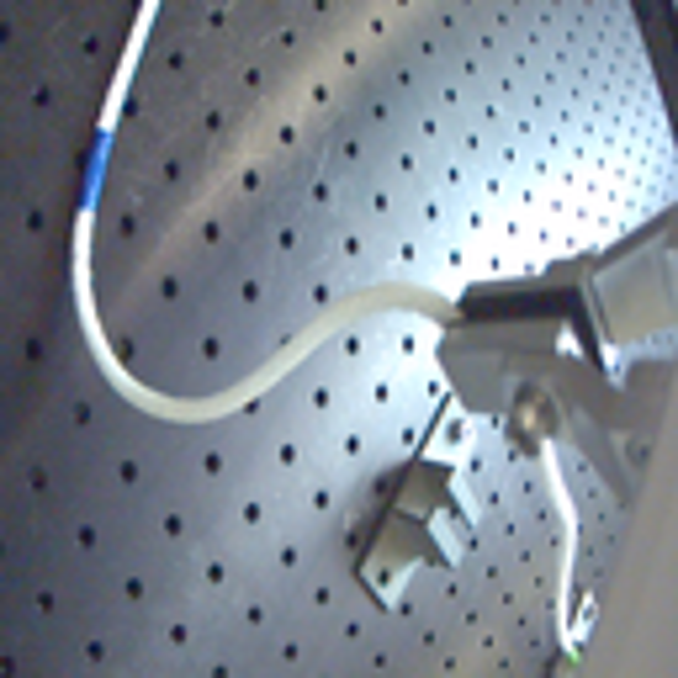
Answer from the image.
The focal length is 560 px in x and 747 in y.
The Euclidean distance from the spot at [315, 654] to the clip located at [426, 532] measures 71 millimeters.
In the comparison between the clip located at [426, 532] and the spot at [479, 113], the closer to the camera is the clip located at [426, 532].
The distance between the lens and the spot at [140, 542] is 208 millimeters.
